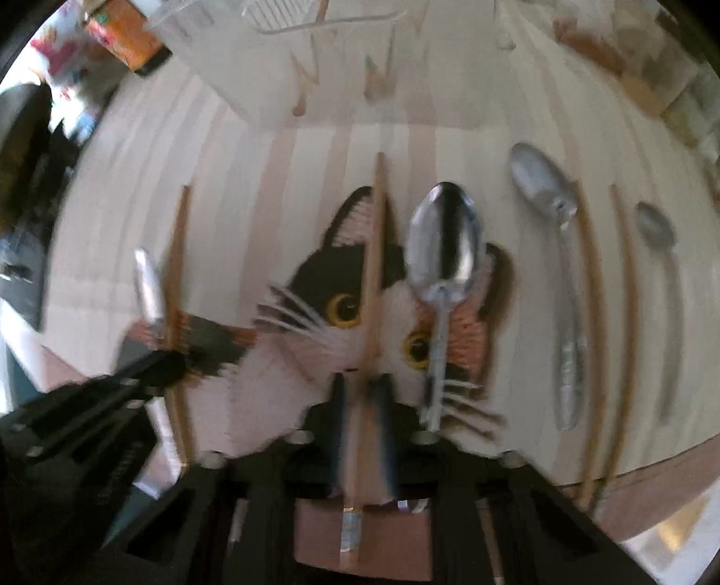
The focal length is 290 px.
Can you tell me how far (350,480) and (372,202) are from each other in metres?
0.135

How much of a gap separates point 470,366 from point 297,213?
0.363ft

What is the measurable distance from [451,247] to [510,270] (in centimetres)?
3.4

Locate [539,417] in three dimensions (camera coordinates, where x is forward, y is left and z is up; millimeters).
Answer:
(107, -86, -58)

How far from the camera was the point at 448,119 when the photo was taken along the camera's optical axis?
13.4 centimetres

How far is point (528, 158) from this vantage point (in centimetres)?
12.3

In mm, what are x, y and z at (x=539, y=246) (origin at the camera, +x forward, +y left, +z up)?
(118, -87, 24)

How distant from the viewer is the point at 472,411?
0.113 m

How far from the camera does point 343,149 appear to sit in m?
0.140

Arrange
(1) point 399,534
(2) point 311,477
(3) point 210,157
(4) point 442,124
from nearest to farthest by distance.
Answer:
(2) point 311,477 < (1) point 399,534 < (4) point 442,124 < (3) point 210,157

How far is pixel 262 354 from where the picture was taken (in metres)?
0.132

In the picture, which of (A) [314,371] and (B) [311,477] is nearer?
(B) [311,477]

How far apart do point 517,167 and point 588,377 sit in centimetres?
11.4

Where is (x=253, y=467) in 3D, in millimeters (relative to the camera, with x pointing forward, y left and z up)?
(59, 27, -44)

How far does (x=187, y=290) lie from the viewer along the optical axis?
144 mm

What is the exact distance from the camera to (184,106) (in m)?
0.174

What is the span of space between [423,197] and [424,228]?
0.024 metres

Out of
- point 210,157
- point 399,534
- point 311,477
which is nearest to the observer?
point 311,477

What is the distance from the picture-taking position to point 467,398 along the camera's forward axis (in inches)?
4.51

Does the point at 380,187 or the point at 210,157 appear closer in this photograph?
the point at 380,187

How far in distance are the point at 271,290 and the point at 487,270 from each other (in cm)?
10.3

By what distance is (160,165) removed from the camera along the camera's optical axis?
16.6 cm

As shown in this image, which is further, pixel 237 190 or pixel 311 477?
pixel 237 190
